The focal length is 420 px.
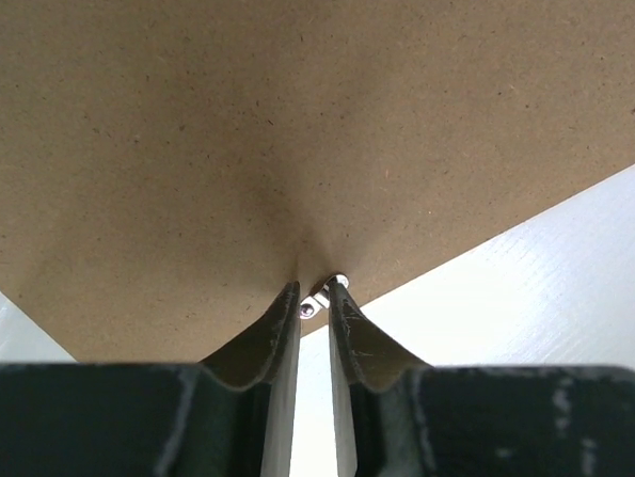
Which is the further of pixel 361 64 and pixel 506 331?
pixel 506 331

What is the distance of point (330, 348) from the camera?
5.39 inches

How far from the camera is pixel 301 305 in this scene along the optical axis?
0.521 feet

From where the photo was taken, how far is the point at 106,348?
0.159 m

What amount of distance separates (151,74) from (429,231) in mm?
106

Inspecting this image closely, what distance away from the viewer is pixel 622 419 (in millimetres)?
31

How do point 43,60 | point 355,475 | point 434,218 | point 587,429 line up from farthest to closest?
point 434,218
point 43,60
point 355,475
point 587,429

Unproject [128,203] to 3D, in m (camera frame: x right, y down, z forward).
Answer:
(-0.064, -0.012, 0.139)

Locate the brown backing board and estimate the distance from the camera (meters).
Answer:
(295, 113), 0.134 meters

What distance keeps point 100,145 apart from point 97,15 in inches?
1.45

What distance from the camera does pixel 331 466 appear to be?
0.196 m

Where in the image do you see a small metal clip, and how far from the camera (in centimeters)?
(337, 279), 15.6 centimeters

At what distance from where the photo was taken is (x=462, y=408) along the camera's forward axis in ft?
0.105

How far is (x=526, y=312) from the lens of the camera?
172 millimetres

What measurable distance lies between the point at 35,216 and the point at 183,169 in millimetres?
52

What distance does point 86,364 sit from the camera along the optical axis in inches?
1.38

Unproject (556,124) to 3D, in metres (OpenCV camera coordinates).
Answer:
(0.082, -0.039, 0.143)

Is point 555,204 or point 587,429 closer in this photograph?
point 587,429

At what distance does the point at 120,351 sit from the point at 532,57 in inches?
7.07
